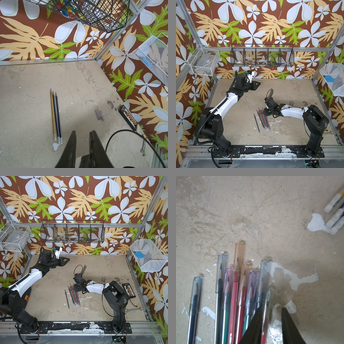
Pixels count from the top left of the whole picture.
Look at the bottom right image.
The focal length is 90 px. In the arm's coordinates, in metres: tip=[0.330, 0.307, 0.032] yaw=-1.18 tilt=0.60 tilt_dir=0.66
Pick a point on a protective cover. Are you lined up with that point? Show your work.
Protective cover: pixel (239, 254)
Going straight down, the gripper lands at: (274, 306)
Offset right in the image ~ -0.046 m
Offset up in the image ~ 0.059 m
Image right, in the arm's axes = (cos(yaw), sin(yaw)) = (cos(-1.18), sin(-1.18)) = (0.381, -0.925)
Image up, in the arm's axes = (-sin(yaw), cos(yaw)) = (0.925, 0.381)
Move = offset right * image right + offset up * image up = -0.046 * (0.381, -0.925) + 0.059 * (0.925, 0.381) = (0.037, 0.065) m
New position = tip + move = (0.330, 0.307) + (0.037, 0.065) = (0.367, 0.372) m
Distance to move = sqrt(0.037**2 + 0.065**2) = 0.075 m
Lined up (within 0.02 m)? 0.075 >= 0.02, so no
